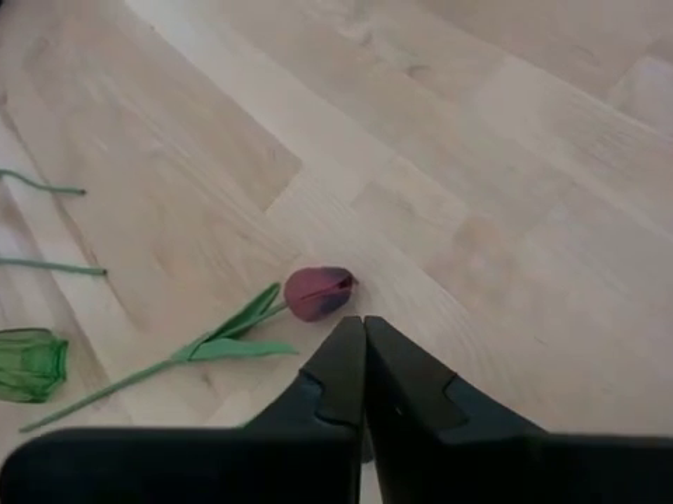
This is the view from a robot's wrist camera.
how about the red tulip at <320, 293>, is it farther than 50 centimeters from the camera no
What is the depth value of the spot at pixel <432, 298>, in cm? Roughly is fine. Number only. 28
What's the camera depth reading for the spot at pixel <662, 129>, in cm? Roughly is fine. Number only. 25
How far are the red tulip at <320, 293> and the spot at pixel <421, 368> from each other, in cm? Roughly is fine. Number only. 20
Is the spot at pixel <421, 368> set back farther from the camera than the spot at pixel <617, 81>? no
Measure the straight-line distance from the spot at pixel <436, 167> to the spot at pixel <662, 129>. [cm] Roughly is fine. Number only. 12
